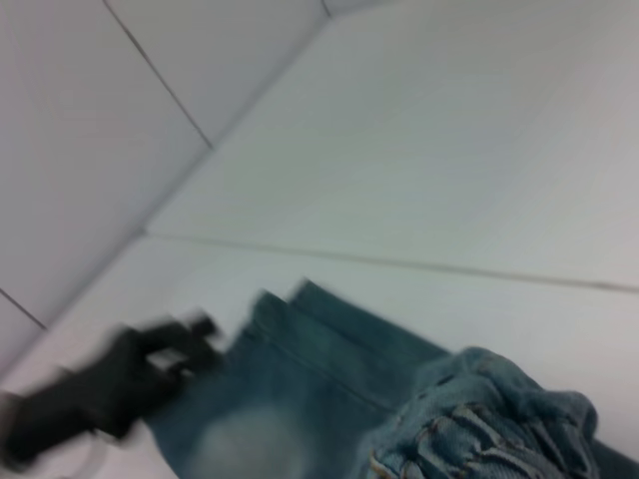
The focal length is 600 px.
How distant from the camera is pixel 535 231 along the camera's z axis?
51.9 centimetres

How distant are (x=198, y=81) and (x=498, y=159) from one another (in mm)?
587

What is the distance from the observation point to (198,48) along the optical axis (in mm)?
1002

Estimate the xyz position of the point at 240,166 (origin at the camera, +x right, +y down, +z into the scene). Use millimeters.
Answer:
(-135, -117, 947)

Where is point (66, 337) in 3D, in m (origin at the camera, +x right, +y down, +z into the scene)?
(-0.359, 0.134, 0.843)

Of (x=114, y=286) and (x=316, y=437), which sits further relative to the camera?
(x=114, y=286)

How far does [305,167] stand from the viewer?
829 mm

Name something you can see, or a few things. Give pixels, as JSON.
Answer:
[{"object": "waist", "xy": [478, 424]}]

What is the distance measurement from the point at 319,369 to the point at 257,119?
0.618 m

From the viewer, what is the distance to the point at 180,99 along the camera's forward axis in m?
0.999

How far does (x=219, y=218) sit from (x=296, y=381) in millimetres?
380

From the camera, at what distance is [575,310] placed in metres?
0.444

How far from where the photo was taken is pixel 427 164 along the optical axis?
67.6 cm

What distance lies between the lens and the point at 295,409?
513 millimetres

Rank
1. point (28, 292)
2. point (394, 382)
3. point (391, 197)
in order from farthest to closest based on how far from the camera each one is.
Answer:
point (28, 292), point (391, 197), point (394, 382)

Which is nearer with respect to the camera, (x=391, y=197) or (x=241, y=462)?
(x=241, y=462)

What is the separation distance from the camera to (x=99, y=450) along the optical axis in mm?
629

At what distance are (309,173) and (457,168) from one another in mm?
234
